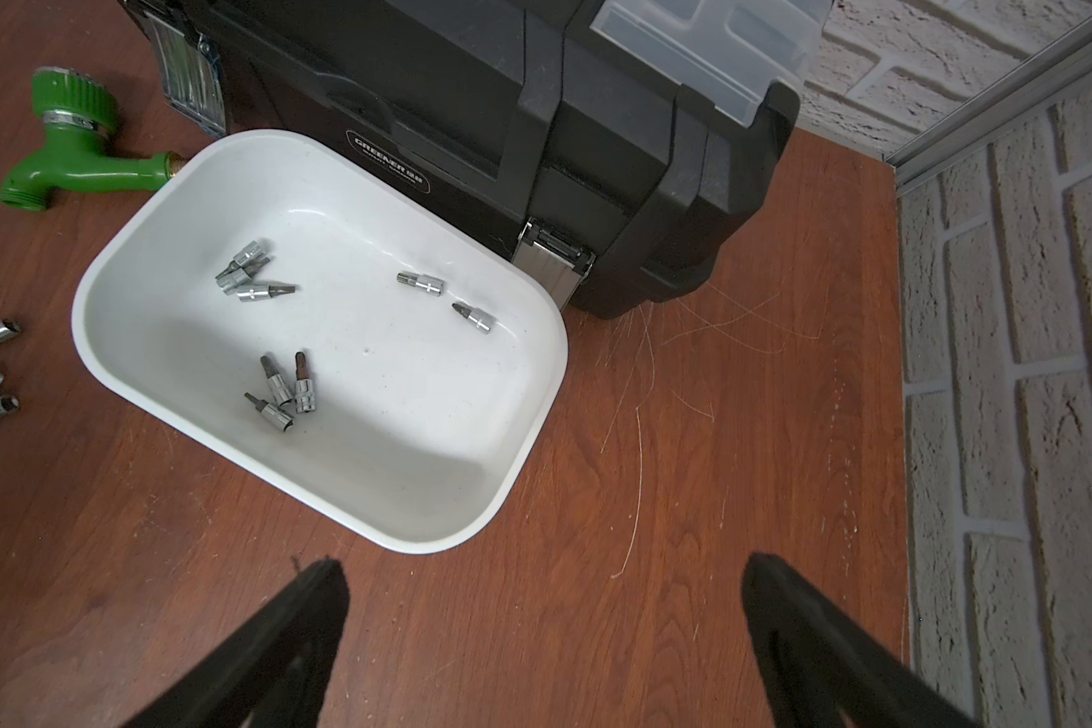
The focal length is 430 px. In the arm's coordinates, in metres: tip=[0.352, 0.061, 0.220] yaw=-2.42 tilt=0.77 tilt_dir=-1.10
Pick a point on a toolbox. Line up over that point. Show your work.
Toolbox: at (575, 107)
Going straight down, the gripper lands at: (488, 519)
Error right in the picture ≈ 0.019 m
Error up in the picture ≈ 0.161 m
Picture right, in the arm's axes = (cos(yaw), sin(yaw)) = (cos(-2.42), sin(-2.42)) = (-0.751, -0.661)
Picture up, in the arm's axes = (-sin(yaw), cos(yaw)) = (0.661, -0.751)
Move = error right × picture right + error up × picture up = 0.019 × (-0.751, -0.661) + 0.161 × (0.661, -0.751) = (0.092, -0.133) m
Goal = tip + move = (0.352, 0.061) + (0.092, -0.133) = (0.444, -0.072) m
Length of the move = √(0.092² + (-0.133)²) = 0.162 m
Already lined up (within 0.02 m)? 0.162 ≥ 0.02, so no
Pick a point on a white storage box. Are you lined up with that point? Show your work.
White storage box: at (406, 455)
Going straight down, the gripper lands at: (488, 519)
Error right in the picture ≈ -0.051 m
Error up in the picture ≈ 0.033 m
Picture right, in the arm's axes = (cos(yaw), sin(yaw)) = (cos(-2.42), sin(-2.42)) = (-0.751, -0.661)
Picture up, in the arm's axes = (-sin(yaw), cos(yaw)) = (0.661, -0.751)
Move = error right × picture right + error up × picture up = -0.051 × (-0.751, -0.661) + 0.033 × (0.661, -0.751) = (0.060, 0.009) m
Goal = tip + move = (0.352, 0.061) + (0.060, 0.009) = (0.412, 0.070) m
Length of the move = √(0.060² + 0.009²) = 0.061 m
Lined up (within 0.02 m)? 0.061 ≥ 0.02, so no
